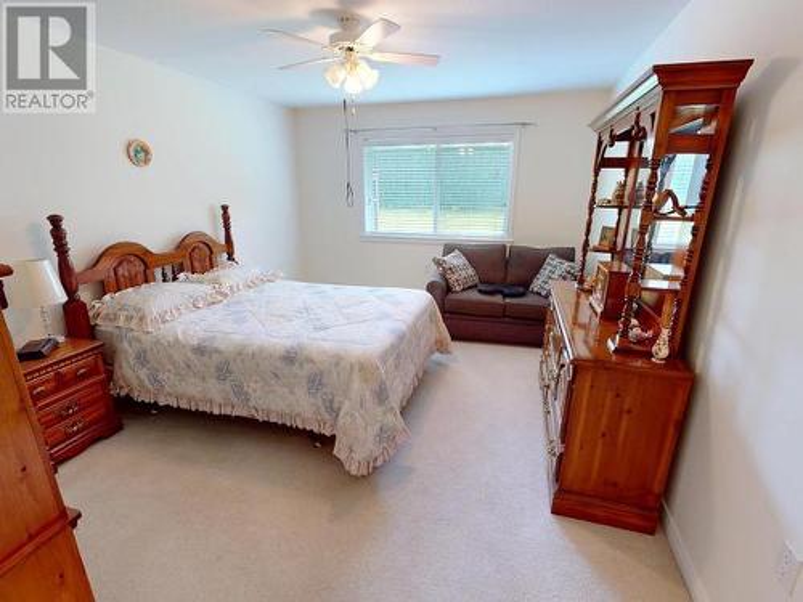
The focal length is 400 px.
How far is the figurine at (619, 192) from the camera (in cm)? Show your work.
Edges: (621, 179), (617, 206)
Physical size ≈ 17.6 cm
Size in the image = √((621 - 617)² + (206 - 179)²) = 27 px
Depth = focal length × physical size / size in the image = 400 × 17.6 / 27 = 260.7 cm
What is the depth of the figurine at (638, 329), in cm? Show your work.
Edges: (627, 332), (653, 332)
Physical size ≈ 12.2 cm
Size in the image = 653 - 627 = 26 px
Depth = focal length × physical size / size in the image = 400 × 12.2 / 26 = 187.7 cm
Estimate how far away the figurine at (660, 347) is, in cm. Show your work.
Edges: (661, 328), (661, 362)
Physical size ≈ 15.2 cm
Size in the image = 362 - 328 = 34 px
Depth = focal length × physical size / size in the image = 400 × 15.2 / 34 = 178.8 cm
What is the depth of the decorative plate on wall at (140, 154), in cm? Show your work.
Edges: (139, 139), (139, 167)
Physical size ≈ 21.3 cm
Size in the image = 167 - 139 = 28 px
Depth = focal length × physical size / size in the image = 400 × 21.3 / 28 = 304.3 cm
